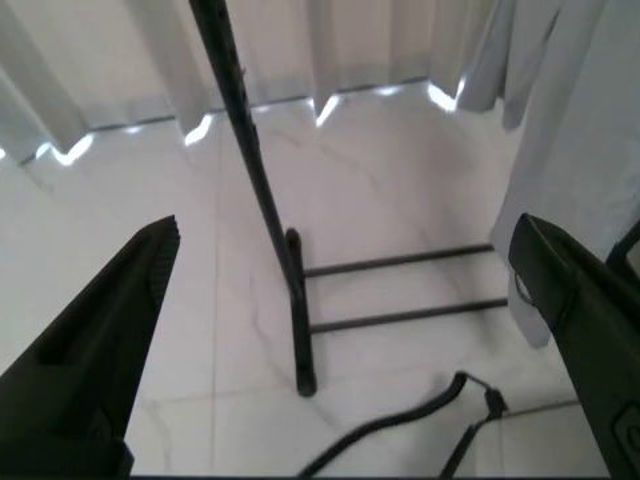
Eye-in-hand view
**Question:** Is the surface at (263, 442) in excess of 100 centimetres from the lens?
**Answer:** nope

**Question:** Estimate the distance from the camera to the surface at (334, 111). (Unit: cm) Round it. Answer in a sentence.
**Answer:** The surface at (334, 111) has a depth from the camera of 136 centimetres.

**Question:** depth check: the surface at (80, 50) beyond the surface at (426, 460)?
**Answer:** yep

